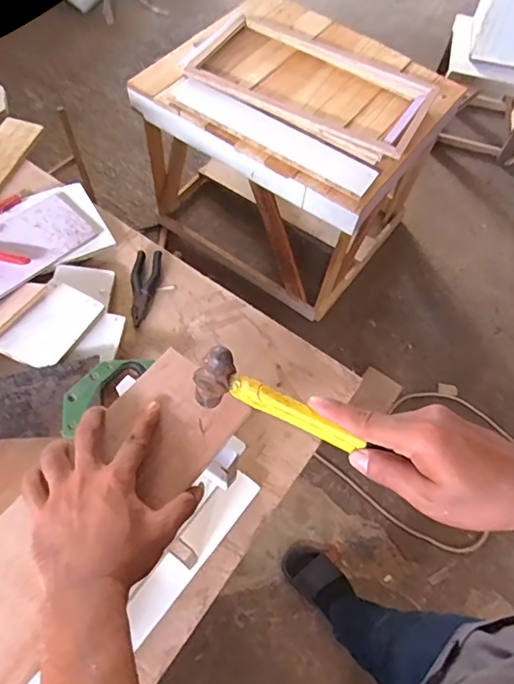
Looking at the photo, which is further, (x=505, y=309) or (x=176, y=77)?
(x=505, y=309)

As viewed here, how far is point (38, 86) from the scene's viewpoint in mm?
2382

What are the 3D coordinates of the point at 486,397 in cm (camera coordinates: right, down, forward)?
(75.8, 18.2, 164.8)

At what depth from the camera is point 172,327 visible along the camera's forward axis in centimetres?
84.8

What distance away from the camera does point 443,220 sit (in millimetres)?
2058

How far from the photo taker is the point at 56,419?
0.71m

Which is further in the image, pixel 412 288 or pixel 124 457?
pixel 412 288

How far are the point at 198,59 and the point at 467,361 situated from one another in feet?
4.19

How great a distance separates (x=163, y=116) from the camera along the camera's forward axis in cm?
140.0

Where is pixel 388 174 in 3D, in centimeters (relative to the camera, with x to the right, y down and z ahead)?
(34.5, -44.1, 129.8)

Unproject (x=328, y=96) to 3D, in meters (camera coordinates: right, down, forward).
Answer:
(0.205, -0.700, 1.407)

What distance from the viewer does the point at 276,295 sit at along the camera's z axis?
6.010ft

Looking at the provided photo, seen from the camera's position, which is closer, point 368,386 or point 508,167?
point 368,386

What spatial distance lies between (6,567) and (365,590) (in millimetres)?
1212

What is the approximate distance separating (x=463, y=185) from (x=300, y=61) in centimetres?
107.6

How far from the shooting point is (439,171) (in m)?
2.17

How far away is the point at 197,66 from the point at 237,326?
0.93 meters

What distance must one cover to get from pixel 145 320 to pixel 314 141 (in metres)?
0.74

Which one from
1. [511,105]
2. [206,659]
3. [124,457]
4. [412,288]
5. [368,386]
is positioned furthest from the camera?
[511,105]

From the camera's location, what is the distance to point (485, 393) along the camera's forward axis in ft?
5.42

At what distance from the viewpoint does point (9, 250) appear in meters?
0.83

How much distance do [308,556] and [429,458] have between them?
1198 millimetres

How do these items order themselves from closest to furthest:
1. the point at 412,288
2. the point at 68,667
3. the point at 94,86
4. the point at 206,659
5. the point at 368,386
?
the point at 68,667 < the point at 206,659 < the point at 368,386 < the point at 412,288 < the point at 94,86
